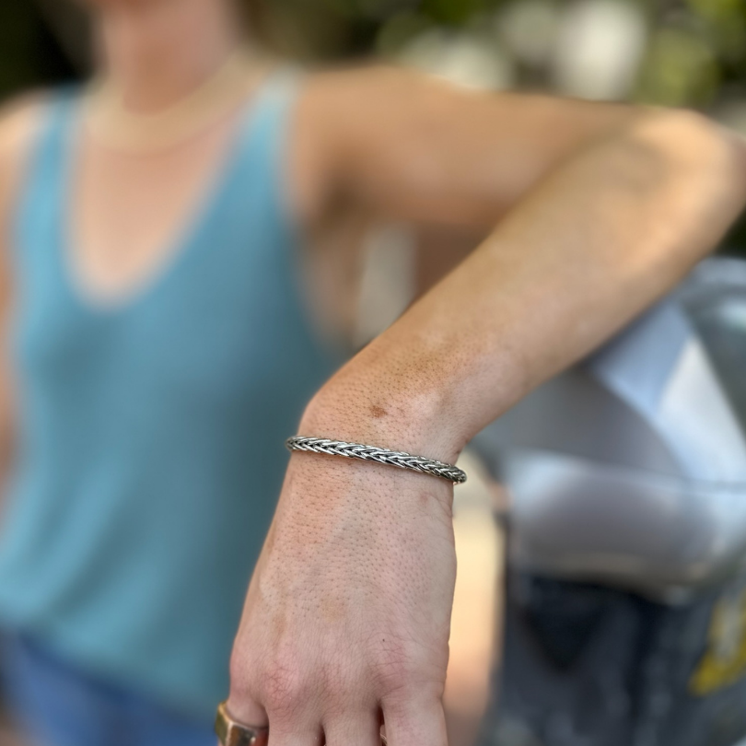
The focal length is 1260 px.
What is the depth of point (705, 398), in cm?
53.4
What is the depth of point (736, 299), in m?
0.574
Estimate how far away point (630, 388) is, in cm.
53.0
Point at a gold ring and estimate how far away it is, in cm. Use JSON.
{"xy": [238, 730], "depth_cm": 44.4}
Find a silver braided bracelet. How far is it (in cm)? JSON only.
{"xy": [377, 456], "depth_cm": 44.4}
